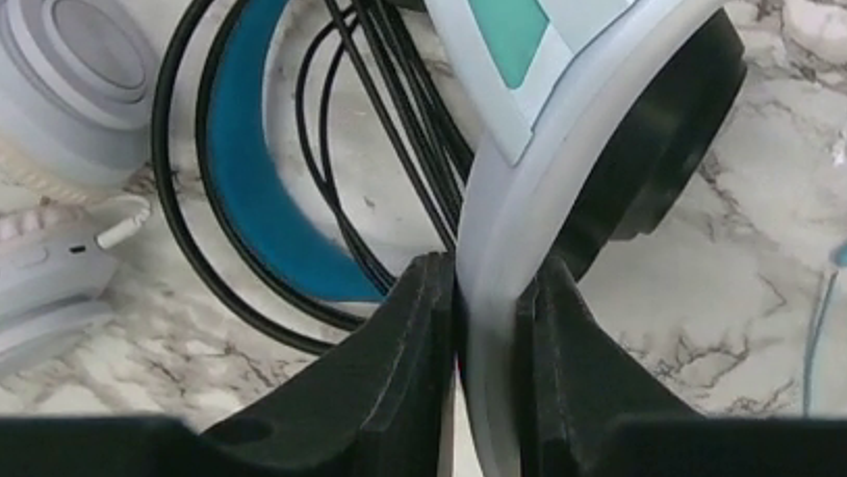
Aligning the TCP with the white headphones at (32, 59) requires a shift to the left.
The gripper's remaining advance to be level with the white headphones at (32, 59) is 12.8 centimetres.
